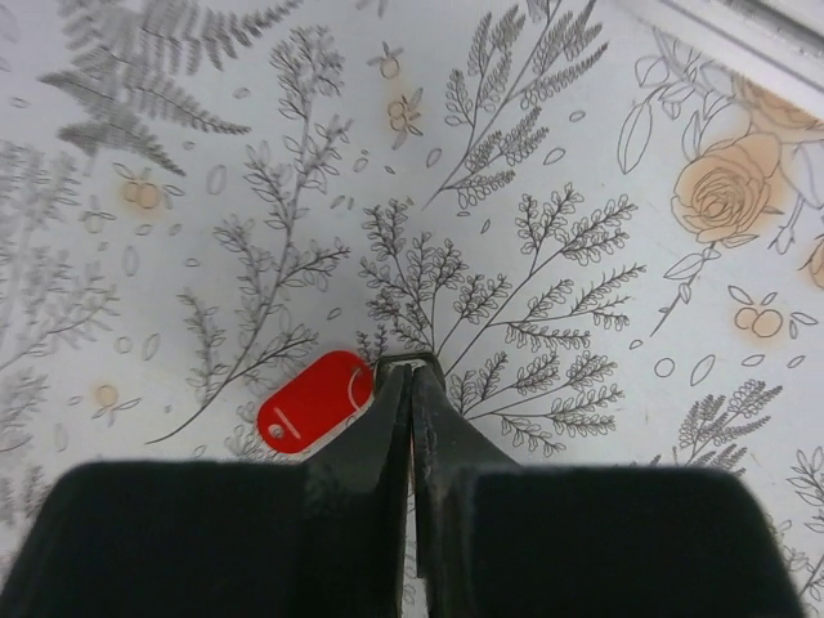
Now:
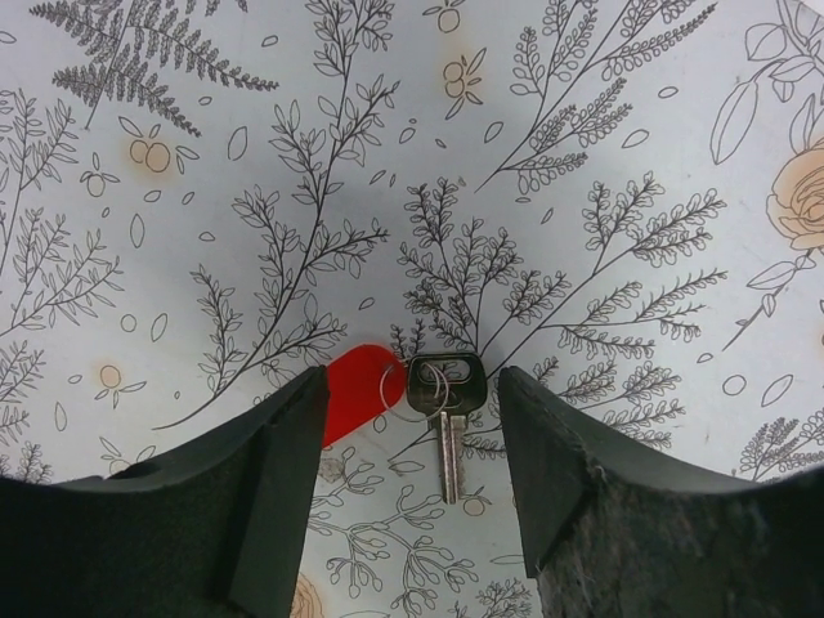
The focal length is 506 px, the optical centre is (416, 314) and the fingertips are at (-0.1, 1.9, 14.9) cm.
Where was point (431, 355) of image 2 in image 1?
[394, 357]
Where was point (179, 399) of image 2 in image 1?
[169, 413]
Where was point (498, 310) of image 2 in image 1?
[450, 313]
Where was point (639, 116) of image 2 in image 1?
[555, 137]
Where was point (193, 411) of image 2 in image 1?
[183, 423]
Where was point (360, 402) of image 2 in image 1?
[332, 405]
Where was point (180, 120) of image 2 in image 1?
[167, 163]
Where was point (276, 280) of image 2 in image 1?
[253, 297]
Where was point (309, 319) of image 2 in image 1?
[284, 331]
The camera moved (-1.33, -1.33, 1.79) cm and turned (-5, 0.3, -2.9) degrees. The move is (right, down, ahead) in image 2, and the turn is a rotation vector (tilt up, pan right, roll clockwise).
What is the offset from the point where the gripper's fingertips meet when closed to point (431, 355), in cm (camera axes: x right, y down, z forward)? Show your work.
Same point in image 1: (394, 357)
Lens distortion: small
Without the rotation = (394, 357) rotated by (5, -0.3, 2.9) degrees = (390, 312)
Shift in y = 312 - 355 = -43 px
Pixels from centre = 312 - 314 = -2 px
Depth = (focal length * move down - pixels from centre * move ahead) / shift = (506 * (-1.33) - (-2) * 1.79) / (-43) = (-672.98 - (-3.58)) / (-43) = -669.4 / (-43) = 15.6 cm
Right of the camera = (x - centre x) * depth / focal length = (431 - 416) * 15.6 / 506 = 0.5 cm
Down from the camera = (y - centre y) * depth / focal length = (355 - 314) * 15.6 / 506 = 1.3 cm
From the fingertips = (right, down, depth) - fingertips = (0.5, 1.3, 15.6) - (-0.1, 1.9, 14.9) = (0.6, -0.6, 0.7) cm
If I closed now, would that point be between the fingertips? maybe
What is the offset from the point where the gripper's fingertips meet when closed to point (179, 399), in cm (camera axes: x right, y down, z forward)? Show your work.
Same point in image 1: (169, 413)
Lens distortion: small
Without the rotation = (169, 413) rotated by (5, -0.3, 2.9) degrees = (165, 356)
Shift in y = 356 - 399 = -43 px
Pixels from centre = 356 - 314 = 42 px
Depth = (focal length * move down - pixels from centre * move ahead) / shift = (506 * (-1.33) - 42 * 1.79) / (-43) = (-672.98 - 75.18) / (-43) = -748.16 / (-43) = 17.4 cm
Right of the camera = (x - centre x) * depth / focal length = (179 - 416) * 17.4 / 506 = -8.1 cm
Down from the camera = (y - centre y) * depth / focal length = (399 - 314) * 17.4 / 506 = 2.9 cm
From the fingertips = (right, down, depth) - fingertips = (-8.1, 2.9, 17.4) - (-0.1, 1.9, 14.9) = (-8.0, 1.0, 2.5) cm
If I closed now, would that point be between the fingertips? no
